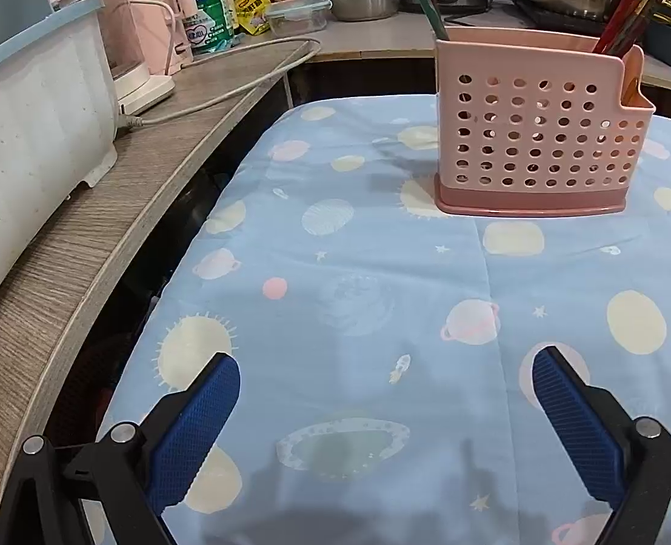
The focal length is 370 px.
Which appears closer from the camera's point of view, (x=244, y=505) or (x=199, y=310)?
(x=244, y=505)

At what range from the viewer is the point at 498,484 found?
0.527 feet

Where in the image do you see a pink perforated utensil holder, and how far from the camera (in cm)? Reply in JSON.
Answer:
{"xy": [540, 142], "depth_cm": 23.3}

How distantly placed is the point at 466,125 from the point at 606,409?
225 mm

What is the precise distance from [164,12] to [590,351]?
734 mm

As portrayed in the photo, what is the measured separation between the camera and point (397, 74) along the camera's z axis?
1.970 feet

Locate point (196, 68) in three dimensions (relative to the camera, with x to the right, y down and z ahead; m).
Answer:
(-0.251, -0.340, 0.541)

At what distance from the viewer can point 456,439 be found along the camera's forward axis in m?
0.184

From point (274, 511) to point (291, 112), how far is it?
1.589 feet

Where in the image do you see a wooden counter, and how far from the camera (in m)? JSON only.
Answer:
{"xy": [97, 239], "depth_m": 0.256}

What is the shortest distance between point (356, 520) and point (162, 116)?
466 mm

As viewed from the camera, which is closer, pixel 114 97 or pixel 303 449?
pixel 303 449

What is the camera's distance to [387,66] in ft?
1.943

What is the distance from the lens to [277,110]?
0.592 m

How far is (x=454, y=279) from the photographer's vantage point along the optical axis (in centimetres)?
25.4

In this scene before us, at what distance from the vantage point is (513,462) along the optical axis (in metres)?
0.166

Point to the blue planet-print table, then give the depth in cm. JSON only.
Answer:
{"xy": [382, 276], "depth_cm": 26.8}

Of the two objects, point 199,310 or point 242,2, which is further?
point 242,2

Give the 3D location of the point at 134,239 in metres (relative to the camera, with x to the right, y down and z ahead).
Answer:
(-0.156, -0.022, 0.259)

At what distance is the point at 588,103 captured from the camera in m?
0.203

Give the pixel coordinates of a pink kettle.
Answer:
[164, 15]
